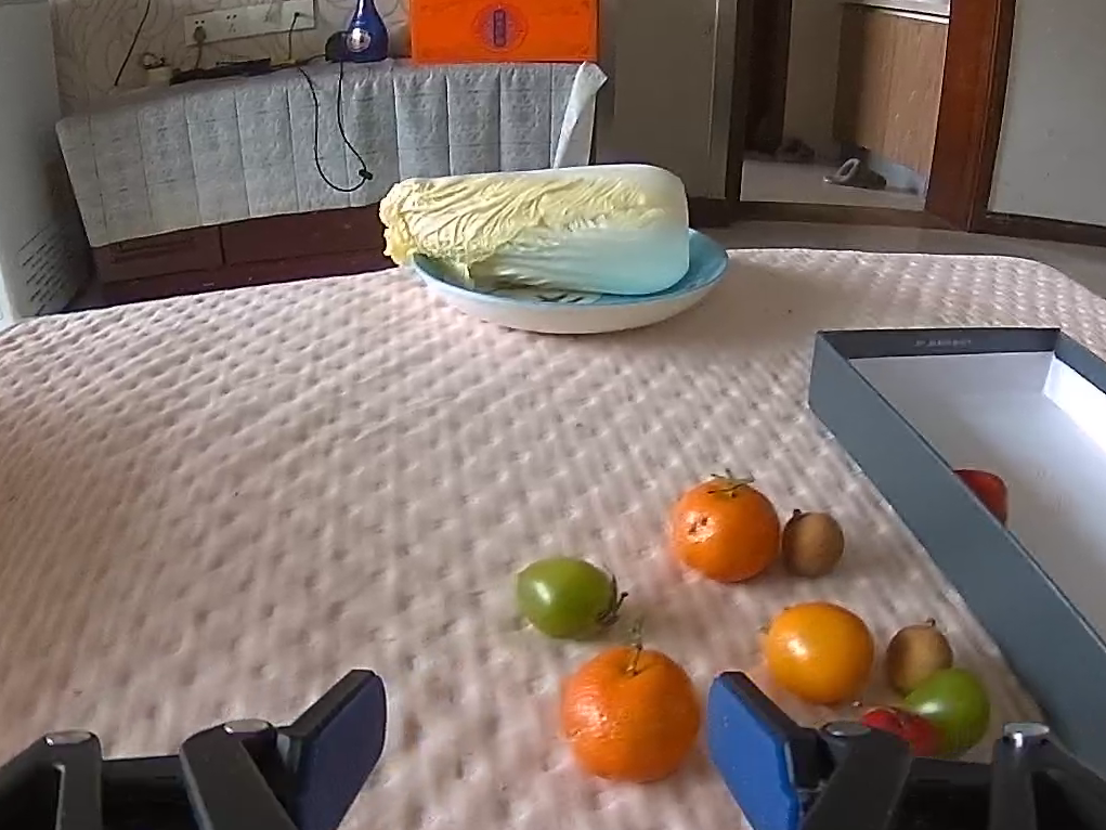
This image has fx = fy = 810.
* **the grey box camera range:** 0.312 m
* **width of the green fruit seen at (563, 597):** 0.035 m
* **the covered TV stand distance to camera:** 1.579 m
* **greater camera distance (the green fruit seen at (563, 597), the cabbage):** The cabbage
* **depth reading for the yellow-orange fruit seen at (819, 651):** 0.233 m
